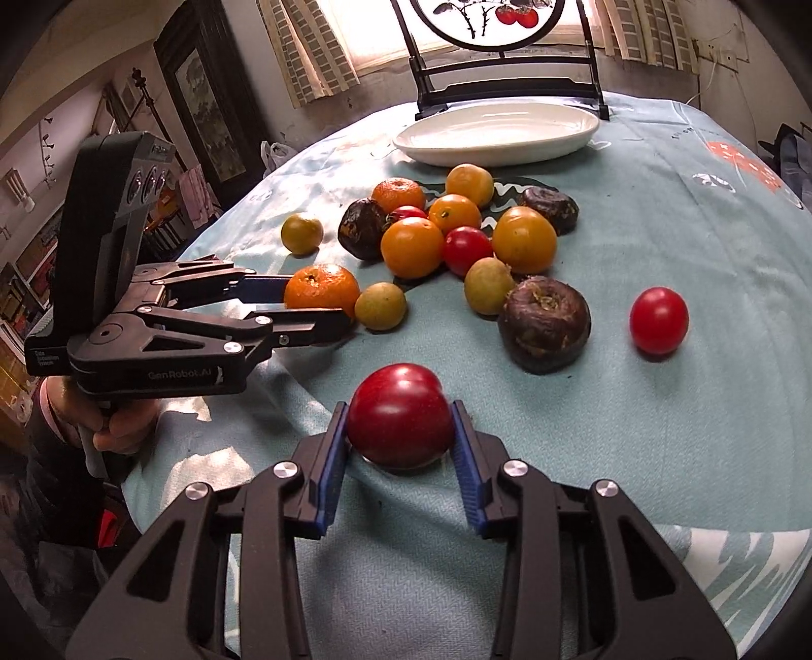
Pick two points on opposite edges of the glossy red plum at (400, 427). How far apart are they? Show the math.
Actual size ≈ 3.8 cm
Endpoints: (381, 368), (414, 469)
Apparent size = √((414 − 381)² + (469 − 368)²) = 106 px
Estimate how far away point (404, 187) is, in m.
0.231
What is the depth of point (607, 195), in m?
0.197
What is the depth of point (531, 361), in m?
0.122
